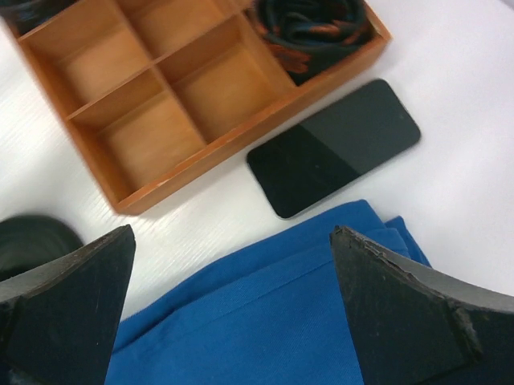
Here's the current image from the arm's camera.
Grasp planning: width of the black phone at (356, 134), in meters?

0.068 metres wide.

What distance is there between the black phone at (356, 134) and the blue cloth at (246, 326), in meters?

The distance is about 0.189 metres.

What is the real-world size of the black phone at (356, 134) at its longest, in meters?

I'd put the black phone at (356, 134) at 0.144 metres.

